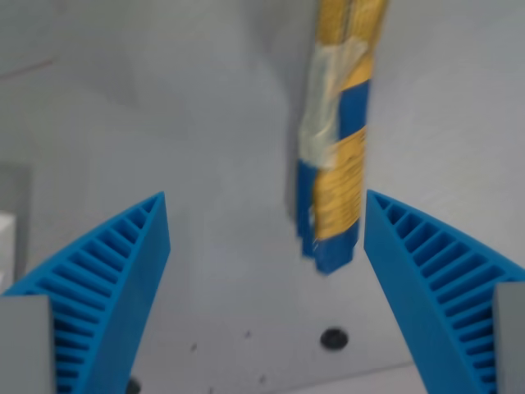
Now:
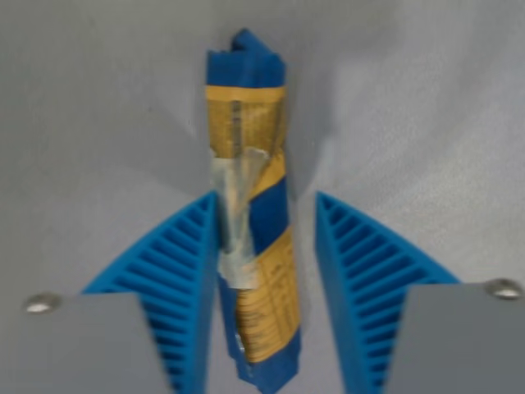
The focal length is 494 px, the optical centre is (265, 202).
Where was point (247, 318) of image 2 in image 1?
[321, 196]
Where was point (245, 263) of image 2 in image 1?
[329, 145]
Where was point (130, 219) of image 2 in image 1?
[221, 108]
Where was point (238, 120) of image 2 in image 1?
[349, 11]
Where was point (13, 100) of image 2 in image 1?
out of view
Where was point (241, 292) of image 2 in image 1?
[320, 172]
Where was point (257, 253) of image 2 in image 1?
[339, 138]
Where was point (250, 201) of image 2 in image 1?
[342, 92]
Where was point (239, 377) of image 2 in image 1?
[301, 254]
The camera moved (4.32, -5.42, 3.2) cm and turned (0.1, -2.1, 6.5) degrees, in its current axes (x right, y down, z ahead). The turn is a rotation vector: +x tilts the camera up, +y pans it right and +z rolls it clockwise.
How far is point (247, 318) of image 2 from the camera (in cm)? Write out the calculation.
In image 1: (321, 196)
Lens distortion: small
Corrected for the turn = (321, 196) rotated by (-0.1, 2.1, -6.5) degrees = (338, 189)
Shift in y = 189 - 318 = -129 px
Pixels from centre = 189 - 202 = -13 px
Depth = (focal length * move down - pixels from centre * move ahead) / shift = (494 * (-5.42) - (-13) * 3.2) / (-129) = (-2677.48 - (-41.6)) / (-129) = -2635.88 / (-129) = 20.4 cm
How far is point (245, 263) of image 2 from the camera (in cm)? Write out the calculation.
In image 1: (329, 145)
Lens distortion: small
Corrected for the turn = (329, 145) rotated by (-0.1, 2.1, -6.5) degrees = (341, 138)
Shift in y = 138 - 263 = -125 px
Pixels from centre = 138 - 202 = -64 px
Depth = (focal length * move down - pixels from centre * move ahead) / shift = (494 * (-5.42) - (-64) * 3.2) / (-125) = (-2677.48 - (-204.8)) / (-125) = -2472.68 / (-125) = 19.8 cm
